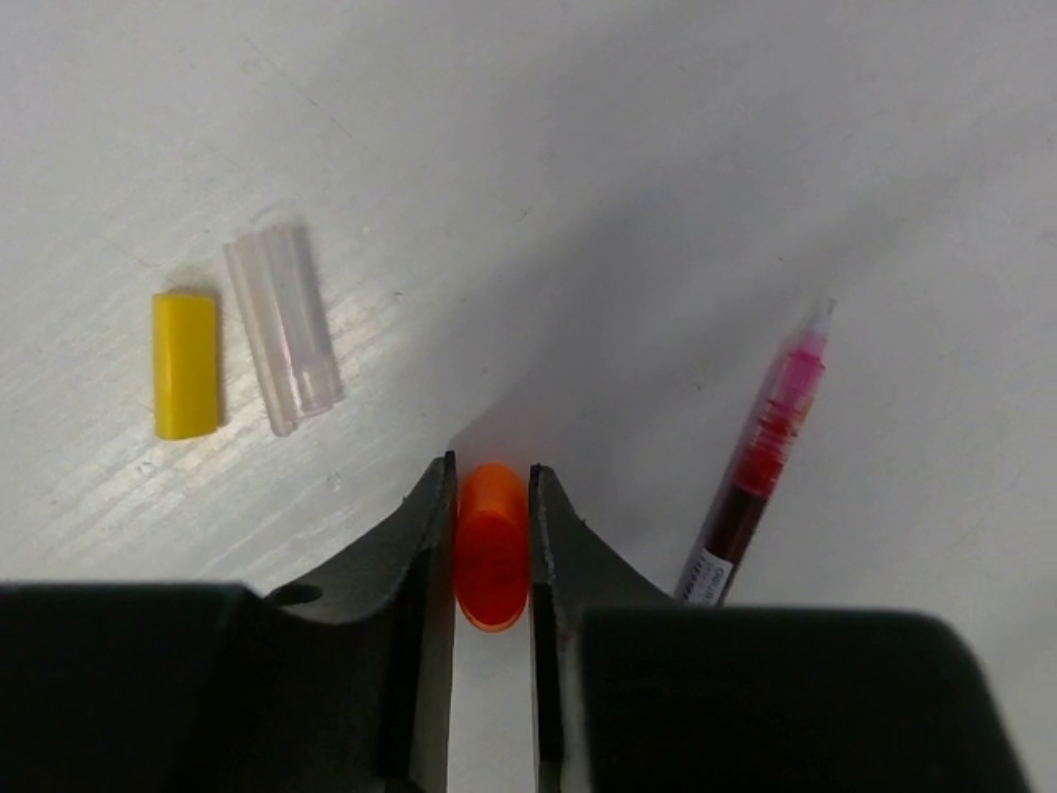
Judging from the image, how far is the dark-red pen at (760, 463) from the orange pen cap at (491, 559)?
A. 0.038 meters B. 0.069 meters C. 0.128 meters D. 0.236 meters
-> B.
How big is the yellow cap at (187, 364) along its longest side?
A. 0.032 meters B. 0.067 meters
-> A.
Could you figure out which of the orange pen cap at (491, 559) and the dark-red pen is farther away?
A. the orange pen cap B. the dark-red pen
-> B.
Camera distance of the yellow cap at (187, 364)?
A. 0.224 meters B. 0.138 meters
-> B.
